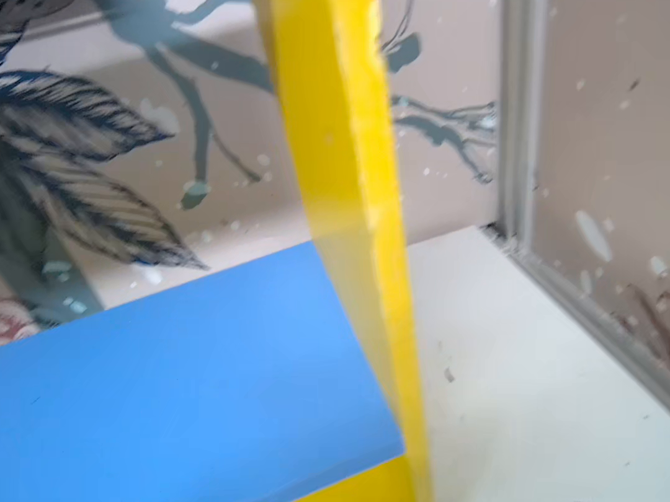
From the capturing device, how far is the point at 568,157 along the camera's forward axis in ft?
1.52

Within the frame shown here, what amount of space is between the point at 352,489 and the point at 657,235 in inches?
13.99

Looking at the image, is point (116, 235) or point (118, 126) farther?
point (116, 235)

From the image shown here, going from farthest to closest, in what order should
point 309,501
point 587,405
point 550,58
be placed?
point 550,58 → point 587,405 → point 309,501

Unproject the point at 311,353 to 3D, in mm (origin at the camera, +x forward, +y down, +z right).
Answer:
(252, 60, -14)

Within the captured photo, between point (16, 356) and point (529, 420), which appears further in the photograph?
point (529, 420)

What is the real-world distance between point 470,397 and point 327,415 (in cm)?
20.6

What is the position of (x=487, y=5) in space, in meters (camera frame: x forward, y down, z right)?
(0.489, -0.258, 0.175)

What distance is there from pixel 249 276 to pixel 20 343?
0.589ft

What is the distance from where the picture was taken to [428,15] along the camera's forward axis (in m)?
0.48

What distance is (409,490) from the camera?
0.21 m

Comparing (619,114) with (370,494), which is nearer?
(370,494)

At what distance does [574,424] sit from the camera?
12.82 inches

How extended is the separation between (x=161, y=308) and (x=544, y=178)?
45.7 centimetres

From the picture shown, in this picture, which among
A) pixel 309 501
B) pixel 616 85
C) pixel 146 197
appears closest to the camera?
pixel 309 501

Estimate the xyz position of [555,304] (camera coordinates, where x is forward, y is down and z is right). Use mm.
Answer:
(439, 56, 240)

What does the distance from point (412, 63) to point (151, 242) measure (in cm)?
37.8

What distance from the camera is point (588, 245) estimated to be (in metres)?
0.47

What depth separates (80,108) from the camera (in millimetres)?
471

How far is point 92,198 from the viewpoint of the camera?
1.676ft

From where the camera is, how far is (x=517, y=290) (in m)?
0.47

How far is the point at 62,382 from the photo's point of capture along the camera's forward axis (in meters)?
0.28

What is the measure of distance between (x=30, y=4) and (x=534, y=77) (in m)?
0.49
